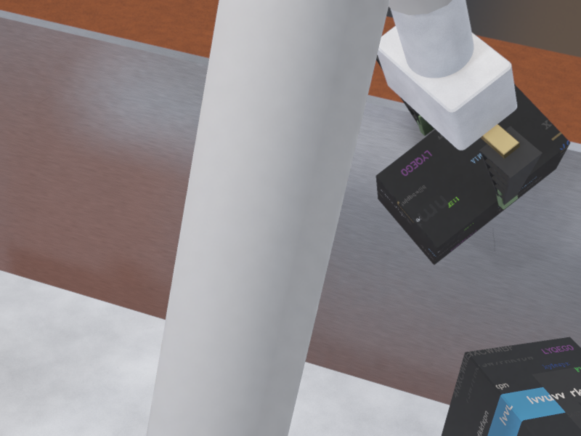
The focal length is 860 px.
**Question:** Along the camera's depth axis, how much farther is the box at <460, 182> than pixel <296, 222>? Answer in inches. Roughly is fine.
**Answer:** That's about 16in.

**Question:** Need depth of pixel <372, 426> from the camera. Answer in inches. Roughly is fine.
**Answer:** Depth: 26in.

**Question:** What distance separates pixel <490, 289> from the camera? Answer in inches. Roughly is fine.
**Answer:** Somewhere near 34in.

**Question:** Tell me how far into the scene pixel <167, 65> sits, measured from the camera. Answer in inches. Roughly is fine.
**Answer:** The depth is 34in.

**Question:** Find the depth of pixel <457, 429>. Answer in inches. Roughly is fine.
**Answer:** Somewhere near 17in.

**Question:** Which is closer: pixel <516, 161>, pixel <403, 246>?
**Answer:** Pixel <516, 161> is closest.

